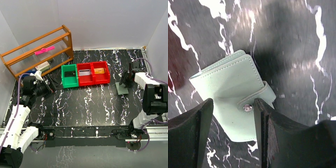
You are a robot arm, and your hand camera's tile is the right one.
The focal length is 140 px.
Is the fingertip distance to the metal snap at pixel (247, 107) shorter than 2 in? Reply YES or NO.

YES

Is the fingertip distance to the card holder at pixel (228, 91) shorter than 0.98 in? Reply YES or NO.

YES

